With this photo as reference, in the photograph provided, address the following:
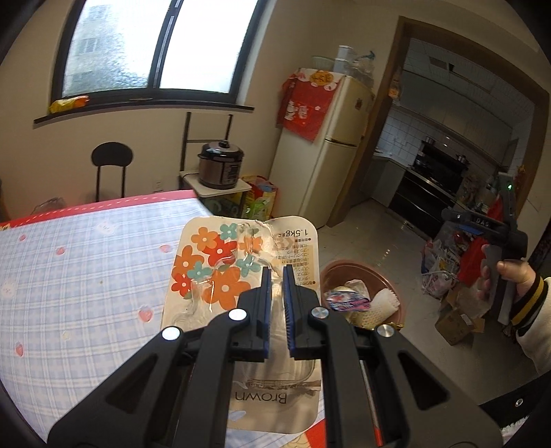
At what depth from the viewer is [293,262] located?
5.80 inches

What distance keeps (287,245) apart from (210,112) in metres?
1.463

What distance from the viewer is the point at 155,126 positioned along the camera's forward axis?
3.569 ft

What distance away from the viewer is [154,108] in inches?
39.58

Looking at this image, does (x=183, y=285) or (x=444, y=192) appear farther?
(x=444, y=192)

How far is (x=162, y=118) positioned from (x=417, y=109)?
343.2cm

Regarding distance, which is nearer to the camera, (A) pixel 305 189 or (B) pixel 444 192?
(A) pixel 305 189

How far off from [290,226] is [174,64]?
150.8 cm

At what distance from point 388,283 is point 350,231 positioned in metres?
1.740

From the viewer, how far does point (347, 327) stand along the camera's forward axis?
0.068 meters

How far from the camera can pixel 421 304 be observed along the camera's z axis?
1.462 meters

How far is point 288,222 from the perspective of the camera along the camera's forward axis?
0.540 ft

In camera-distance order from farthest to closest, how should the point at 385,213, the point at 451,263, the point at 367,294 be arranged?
the point at 385,213 > the point at 451,263 > the point at 367,294

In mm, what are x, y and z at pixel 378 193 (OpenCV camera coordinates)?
(1607, -422, 3038)

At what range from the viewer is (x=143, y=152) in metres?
1.125

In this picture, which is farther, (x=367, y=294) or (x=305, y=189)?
(x=305, y=189)

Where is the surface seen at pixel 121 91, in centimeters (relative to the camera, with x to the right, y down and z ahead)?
(-93.9, -78.8, 84.6)

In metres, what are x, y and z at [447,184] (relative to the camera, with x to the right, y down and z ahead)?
(2.670, -0.557, 2.460)

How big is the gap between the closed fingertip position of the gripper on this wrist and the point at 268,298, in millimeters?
37

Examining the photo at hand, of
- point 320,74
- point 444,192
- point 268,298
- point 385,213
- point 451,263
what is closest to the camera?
point 268,298

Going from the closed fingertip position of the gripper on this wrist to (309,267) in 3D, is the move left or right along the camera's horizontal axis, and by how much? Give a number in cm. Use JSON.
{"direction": "right", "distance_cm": 2.3}

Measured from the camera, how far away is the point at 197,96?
1265 mm

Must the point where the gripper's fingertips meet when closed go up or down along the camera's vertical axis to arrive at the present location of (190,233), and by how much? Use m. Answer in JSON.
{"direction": "up", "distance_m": 0.025}

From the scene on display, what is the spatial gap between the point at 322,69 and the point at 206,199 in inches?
51.16

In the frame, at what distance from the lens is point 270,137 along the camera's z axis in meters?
1.809

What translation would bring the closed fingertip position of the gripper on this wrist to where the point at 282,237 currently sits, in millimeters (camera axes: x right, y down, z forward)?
(6, -22, 29)

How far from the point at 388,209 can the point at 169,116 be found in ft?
10.117
